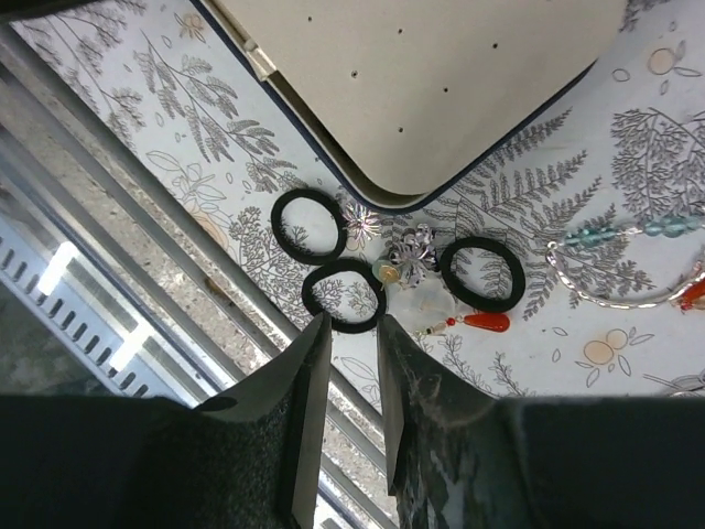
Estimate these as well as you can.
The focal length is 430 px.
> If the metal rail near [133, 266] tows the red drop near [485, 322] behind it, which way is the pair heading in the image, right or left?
left
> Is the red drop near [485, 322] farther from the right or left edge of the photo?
left
